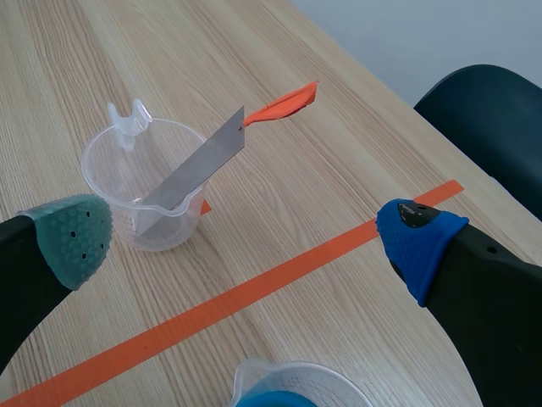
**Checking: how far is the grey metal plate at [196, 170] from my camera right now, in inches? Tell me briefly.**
About 10.1 in.

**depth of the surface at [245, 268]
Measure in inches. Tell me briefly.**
About 12.1 in.

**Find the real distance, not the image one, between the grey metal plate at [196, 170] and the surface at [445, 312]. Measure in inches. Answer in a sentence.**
The distance is about 8.2 in.

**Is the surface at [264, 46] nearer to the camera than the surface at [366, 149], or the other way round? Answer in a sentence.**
The surface at [366, 149] is closer.

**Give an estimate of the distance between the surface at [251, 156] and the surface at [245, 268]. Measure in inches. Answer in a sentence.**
I get 5.6 in.

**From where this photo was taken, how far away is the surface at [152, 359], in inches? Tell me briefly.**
Somewhere near 9.7 in.

